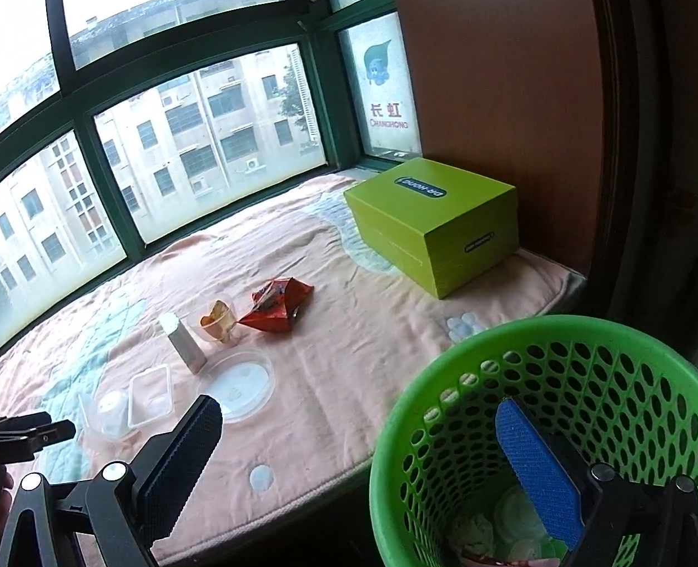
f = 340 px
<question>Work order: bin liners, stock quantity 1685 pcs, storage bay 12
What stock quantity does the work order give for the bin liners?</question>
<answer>1685 pcs</answer>
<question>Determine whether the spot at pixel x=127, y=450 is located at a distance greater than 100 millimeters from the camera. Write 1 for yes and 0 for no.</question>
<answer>1</answer>
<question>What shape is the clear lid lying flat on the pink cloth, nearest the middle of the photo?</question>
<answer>Round, like a disc</answer>
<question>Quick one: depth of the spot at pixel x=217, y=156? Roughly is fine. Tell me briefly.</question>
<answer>800 millimeters from the camera.</answer>
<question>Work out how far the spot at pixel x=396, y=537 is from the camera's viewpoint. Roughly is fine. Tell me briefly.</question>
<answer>148 millimeters or so.</answer>
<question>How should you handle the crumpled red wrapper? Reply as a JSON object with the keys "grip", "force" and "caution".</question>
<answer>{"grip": "pinch it across the middle", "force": "light", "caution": "keep it level in case anything is left inside"}</answer>
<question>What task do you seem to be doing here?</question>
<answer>I seem to be clearing litter off the cloth-covered ledge and putting it in the basket.</answer>
